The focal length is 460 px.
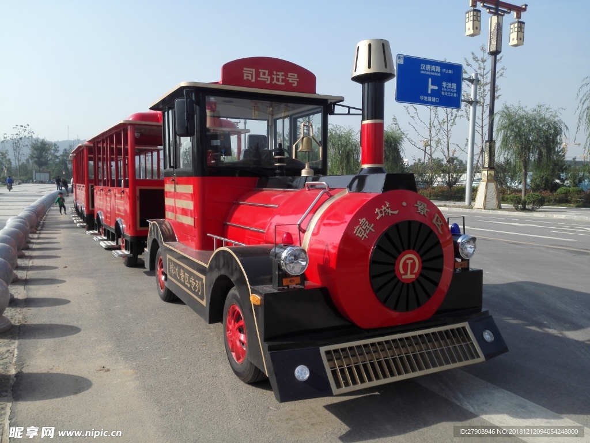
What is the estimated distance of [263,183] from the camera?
4.84m

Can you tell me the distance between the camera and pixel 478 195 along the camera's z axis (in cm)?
2498

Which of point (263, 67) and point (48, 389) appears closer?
point (48, 389)

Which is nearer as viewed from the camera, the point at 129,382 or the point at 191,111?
the point at 129,382

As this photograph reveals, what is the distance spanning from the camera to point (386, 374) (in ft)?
9.76

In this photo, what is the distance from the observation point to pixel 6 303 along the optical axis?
4.75m

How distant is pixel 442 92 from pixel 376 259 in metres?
16.9

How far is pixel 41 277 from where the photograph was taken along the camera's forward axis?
7.34m

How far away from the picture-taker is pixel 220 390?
3469 mm

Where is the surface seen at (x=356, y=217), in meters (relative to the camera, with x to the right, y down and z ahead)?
(0.41, -0.03, 3.08)

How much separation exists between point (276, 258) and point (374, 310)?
791mm

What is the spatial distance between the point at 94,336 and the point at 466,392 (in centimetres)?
354

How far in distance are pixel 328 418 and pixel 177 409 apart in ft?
3.43

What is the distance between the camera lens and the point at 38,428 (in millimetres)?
2961

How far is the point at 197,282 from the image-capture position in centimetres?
429

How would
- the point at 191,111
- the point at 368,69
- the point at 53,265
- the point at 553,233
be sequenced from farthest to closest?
the point at 553,233, the point at 53,265, the point at 191,111, the point at 368,69

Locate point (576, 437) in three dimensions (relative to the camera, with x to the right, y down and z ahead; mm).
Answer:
(1726, 1323, 2826)

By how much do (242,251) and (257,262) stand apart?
0.22 m

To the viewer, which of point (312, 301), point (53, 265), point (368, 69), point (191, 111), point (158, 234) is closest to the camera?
point (312, 301)

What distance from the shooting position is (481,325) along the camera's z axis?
11.5 ft

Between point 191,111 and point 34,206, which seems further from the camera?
point 34,206

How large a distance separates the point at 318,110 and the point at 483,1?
68.7 ft

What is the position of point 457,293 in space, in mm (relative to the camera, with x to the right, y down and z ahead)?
(1290, 571, 3666)
